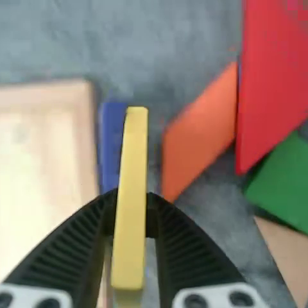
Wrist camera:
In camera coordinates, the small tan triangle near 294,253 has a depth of 14.2 cm.
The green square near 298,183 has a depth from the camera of 14.0 cm.
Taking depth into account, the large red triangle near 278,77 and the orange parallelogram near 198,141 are 4.5 cm apart.
